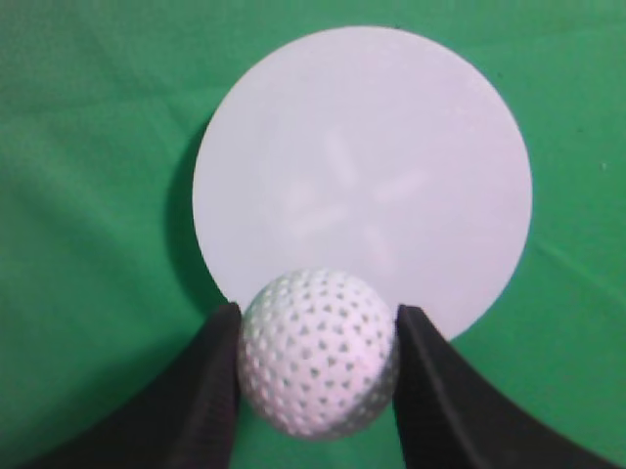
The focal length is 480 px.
true distance the spot at (439, 427) to the ball @ (318, 355) - 29mm
estimated 3D distance, the spot at (461, 380) to the spot at (552, 353) - 110mm
distance camera to the ball @ (318, 355) - 100mm
closer one (the plate @ (392, 126), the spot at (439, 427)) - the spot at (439, 427)
true distance the plate @ (392, 126) to the table @ (79, 196) - 135mm
depth offset the spot at (199, 237) relative to the spot at (461, 380) - 97mm
Distance (the spot at (6, 340), the spot at (199, 237)) - 115mm
the spot at (552, 353) depth estimate - 175mm
